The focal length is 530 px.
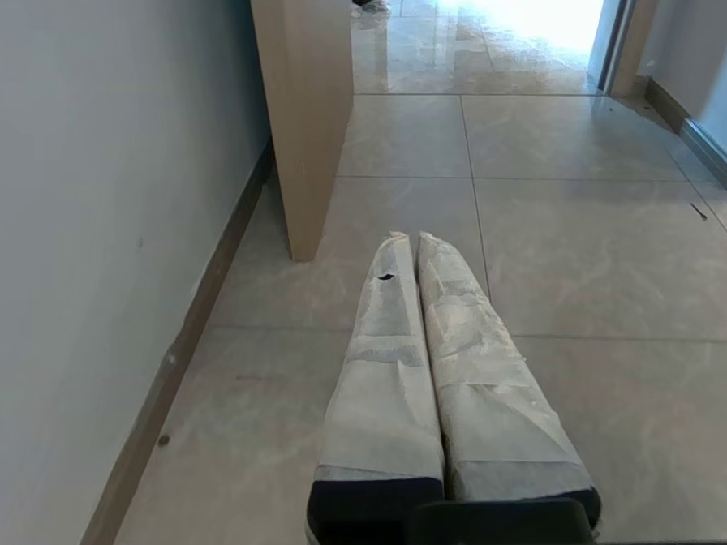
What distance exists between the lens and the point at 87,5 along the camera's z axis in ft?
2.267

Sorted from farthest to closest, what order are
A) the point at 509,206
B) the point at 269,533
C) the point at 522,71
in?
1. the point at 522,71
2. the point at 509,206
3. the point at 269,533

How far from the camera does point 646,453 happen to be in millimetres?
849

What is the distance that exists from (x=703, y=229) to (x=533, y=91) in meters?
0.931

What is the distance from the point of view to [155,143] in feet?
2.942

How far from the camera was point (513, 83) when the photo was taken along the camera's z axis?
2.066 m

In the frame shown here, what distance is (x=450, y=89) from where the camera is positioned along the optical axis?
204.2 centimetres

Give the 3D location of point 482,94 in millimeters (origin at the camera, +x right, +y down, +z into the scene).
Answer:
(446, -670, 1991)

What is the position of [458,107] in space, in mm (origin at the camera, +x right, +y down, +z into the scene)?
(339, -594, 1906)

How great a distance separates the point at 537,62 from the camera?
223.1 centimetres

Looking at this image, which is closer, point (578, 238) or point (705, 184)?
point (578, 238)

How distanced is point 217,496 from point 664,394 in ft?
2.576

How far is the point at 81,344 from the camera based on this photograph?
69.7 cm

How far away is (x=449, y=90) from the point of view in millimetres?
2027

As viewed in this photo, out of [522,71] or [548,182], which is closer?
[548,182]

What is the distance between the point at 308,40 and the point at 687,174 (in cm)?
113.8

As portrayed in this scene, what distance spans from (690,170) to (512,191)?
1.799 feet

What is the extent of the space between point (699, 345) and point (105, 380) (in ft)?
3.475

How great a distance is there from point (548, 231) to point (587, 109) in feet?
2.640

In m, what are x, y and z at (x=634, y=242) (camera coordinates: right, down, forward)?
(0.659, -0.074, 1.279)

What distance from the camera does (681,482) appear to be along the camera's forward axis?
0.811m

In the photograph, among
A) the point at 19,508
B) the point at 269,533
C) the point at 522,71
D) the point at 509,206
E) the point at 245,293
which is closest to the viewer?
the point at 19,508

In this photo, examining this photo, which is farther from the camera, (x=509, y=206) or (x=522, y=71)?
(x=522, y=71)
